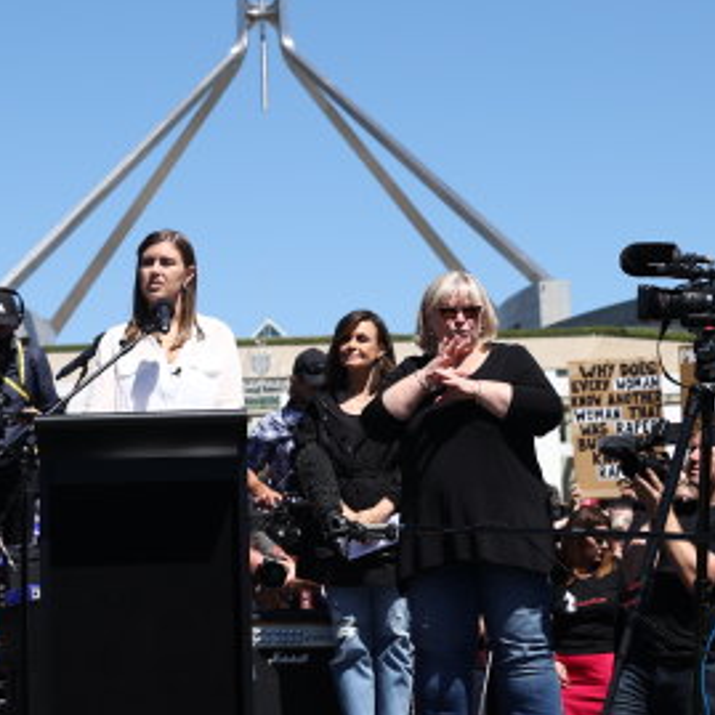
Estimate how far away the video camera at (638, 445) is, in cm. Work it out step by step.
Opposite edges: (598, 446), (675, 446)
Actual span ~ 26.0 cm
Span in the image = 675 - 598 = 77 px
Focal length ~ 1880 px
Depth = focal length * actual span / span in the image = 1880 * 26.0 / 77 = 634.8 cm
